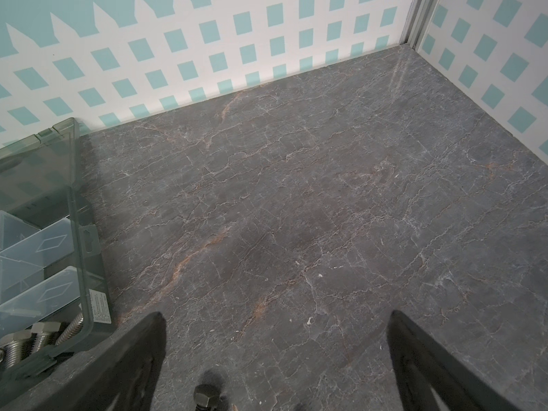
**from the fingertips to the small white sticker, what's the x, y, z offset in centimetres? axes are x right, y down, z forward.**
(-19.4, 5.3, 15.8)

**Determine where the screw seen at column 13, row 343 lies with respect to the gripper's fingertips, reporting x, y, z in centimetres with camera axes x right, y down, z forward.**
(-27.3, 9.4, 14.6)

